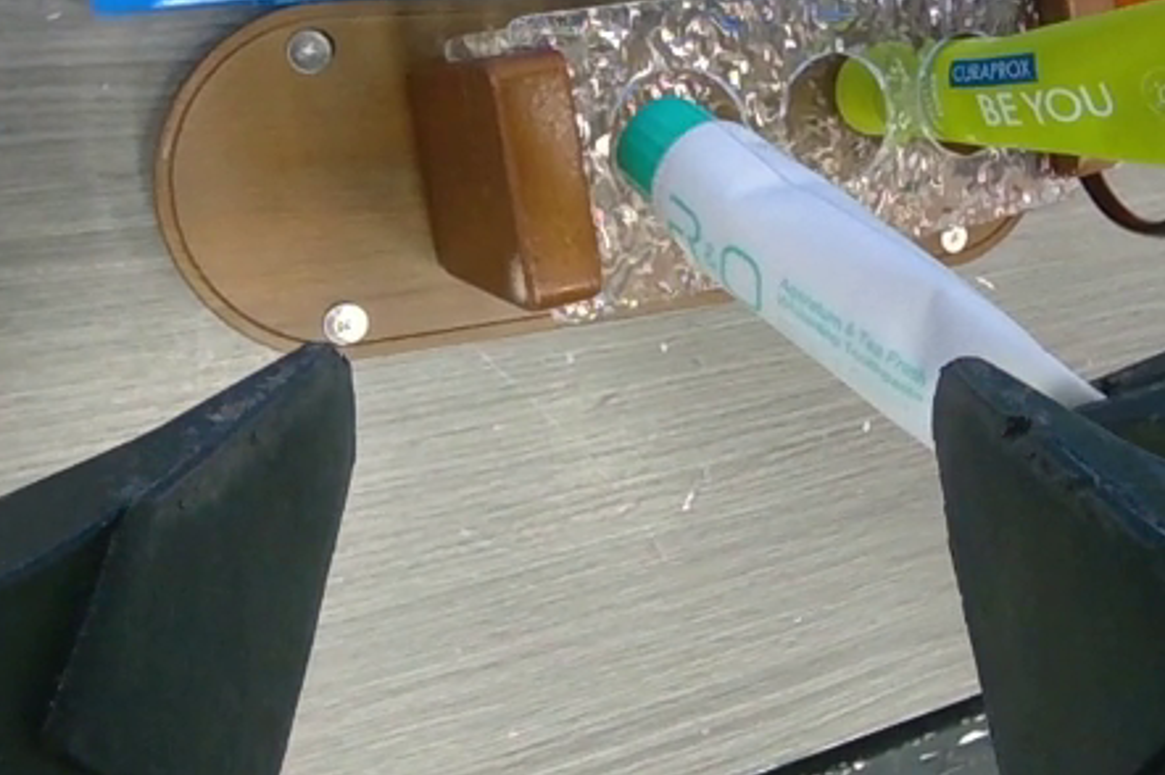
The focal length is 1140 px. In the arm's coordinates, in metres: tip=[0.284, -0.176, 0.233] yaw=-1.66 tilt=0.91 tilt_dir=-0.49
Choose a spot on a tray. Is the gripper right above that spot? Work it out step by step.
Tray: at (280, 188)
Spot straight below the gripper: (342, 262)
Error right in the image ≈ -0.016 m
Error up in the image ≈ 0.021 m
Image right, in the arm's axes = (cos(yaw), sin(yaw)) = (cos(-1.66), sin(-1.66)) = (-0.089, -0.996)
Image up, in the arm's axes = (-sin(yaw), cos(yaw)) = (0.996, -0.089)
Move = error right × image right + error up × image up = -0.016 × (-0.089, -0.996) + 0.021 × (0.996, -0.089) = (0.022, 0.014) m
New position = tip + move = (0.284, -0.176) + (0.022, 0.014) = (0.306, -0.162) m
Distance to move = √(0.022² + 0.014²) = 0.026 m
Lined up (within 0.02 m)? 0.026 ≥ 0.02, so no
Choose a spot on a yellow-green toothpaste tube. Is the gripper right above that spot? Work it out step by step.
Yellow-green toothpaste tube: at (1124, 88)
Spot straight below the gripper: (342, 262)
Error right in the image ≈ 0.155 m
Error up in the image ≈ 0.045 m
Image right, in the arm's axes = (cos(yaw), sin(yaw)) = (cos(-1.66), sin(-1.66)) = (-0.089, -0.996)
Image up, in the arm's axes = (-sin(yaw), cos(yaw)) = (0.996, -0.089)
Move = error right × image right + error up × image up = 0.155 × (-0.089, -0.996) + 0.045 × (0.996, -0.089) = (0.031, -0.158) m
New position = tip + move = (0.284, -0.176) + (0.031, -0.158) = (0.315, -0.334) m
Distance to move = √(0.031² + (-0.158)²) = 0.161 m
Lined up (within 0.02 m)? 0.161 ≥ 0.02, so no
